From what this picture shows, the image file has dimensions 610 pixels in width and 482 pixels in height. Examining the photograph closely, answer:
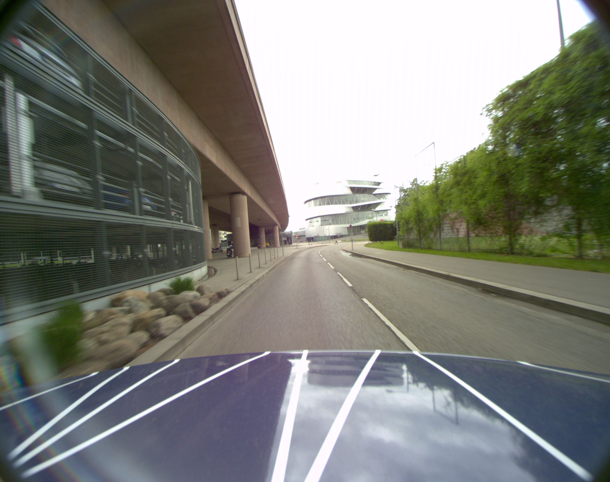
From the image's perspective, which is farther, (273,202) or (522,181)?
(273,202)

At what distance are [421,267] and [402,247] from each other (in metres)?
11.8

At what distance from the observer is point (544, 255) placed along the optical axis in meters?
9.29

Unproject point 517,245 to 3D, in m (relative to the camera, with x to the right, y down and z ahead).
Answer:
(10.01, 0.10, 10.15)

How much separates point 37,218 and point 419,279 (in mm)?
10674

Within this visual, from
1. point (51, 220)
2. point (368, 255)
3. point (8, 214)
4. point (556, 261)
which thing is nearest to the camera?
point (8, 214)

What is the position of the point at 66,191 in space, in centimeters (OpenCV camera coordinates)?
(-517, -111, 461)

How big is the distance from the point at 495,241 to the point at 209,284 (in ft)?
47.3

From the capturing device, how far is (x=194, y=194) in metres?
10.5

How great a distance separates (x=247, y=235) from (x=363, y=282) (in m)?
19.5

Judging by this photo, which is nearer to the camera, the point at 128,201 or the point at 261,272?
the point at 128,201

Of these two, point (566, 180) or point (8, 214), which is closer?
point (8, 214)

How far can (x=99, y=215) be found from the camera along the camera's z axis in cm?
515

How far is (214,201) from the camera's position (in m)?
28.7

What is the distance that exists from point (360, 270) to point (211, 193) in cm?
1995

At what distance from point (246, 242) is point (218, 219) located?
3662 cm

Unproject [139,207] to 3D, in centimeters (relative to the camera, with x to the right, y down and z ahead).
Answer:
(-493, -107, 634)

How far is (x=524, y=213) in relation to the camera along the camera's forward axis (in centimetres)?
971

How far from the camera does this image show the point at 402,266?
10925 millimetres

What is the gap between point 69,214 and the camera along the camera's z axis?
4364mm

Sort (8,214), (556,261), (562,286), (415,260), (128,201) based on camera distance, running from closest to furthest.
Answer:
(8,214), (562,286), (128,201), (556,261), (415,260)

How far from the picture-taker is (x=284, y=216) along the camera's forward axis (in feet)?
248

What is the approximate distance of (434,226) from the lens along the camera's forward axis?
1615cm
